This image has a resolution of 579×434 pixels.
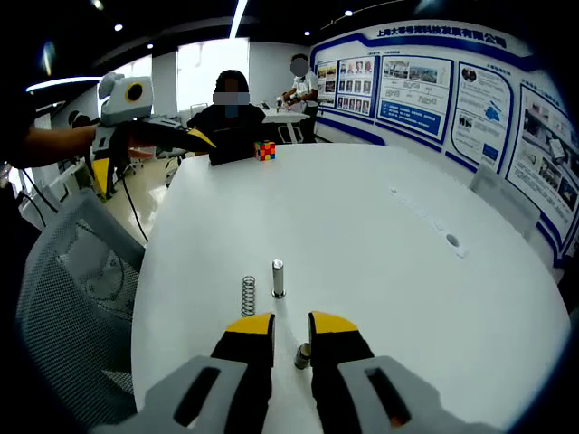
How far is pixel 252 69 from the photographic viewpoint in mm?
3265

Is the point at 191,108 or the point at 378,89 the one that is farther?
the point at 191,108

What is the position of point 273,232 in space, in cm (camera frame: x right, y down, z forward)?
(-3.2, 1.5, 31.9)

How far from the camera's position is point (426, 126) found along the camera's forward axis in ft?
5.310

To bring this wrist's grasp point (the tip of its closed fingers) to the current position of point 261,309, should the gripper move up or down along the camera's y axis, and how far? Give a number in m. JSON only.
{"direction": "down", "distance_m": 0.039}

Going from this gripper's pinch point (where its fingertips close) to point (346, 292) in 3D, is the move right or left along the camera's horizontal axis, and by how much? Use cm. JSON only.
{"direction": "right", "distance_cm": 6.6}

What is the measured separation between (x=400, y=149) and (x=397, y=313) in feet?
3.429

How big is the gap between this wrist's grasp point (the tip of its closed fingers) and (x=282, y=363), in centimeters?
8.7

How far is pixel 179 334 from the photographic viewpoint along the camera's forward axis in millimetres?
166

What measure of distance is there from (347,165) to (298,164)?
16.6 cm

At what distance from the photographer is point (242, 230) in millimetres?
321

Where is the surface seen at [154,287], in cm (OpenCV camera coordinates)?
(-19.8, 9.2, 21.0)

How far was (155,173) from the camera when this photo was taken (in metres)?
2.531

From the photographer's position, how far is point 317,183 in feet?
1.564

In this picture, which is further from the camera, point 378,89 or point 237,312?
point 378,89

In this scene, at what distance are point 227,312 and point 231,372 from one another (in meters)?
0.169

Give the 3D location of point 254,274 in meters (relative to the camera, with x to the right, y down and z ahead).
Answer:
(-0.051, 0.068, 0.249)

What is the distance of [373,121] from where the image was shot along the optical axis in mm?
2451

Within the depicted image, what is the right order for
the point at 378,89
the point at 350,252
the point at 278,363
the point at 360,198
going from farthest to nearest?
the point at 378,89, the point at 360,198, the point at 350,252, the point at 278,363

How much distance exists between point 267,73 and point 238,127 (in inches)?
171.34

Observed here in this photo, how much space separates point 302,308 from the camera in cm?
21.0

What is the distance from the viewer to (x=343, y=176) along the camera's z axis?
519 mm

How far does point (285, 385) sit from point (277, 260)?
0.133 metres

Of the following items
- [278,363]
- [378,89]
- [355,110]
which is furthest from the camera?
[355,110]

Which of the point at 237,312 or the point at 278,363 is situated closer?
the point at 278,363

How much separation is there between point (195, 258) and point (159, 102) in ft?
16.057

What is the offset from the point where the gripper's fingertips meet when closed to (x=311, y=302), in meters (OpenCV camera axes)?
(0.019, 0.034, 0.093)
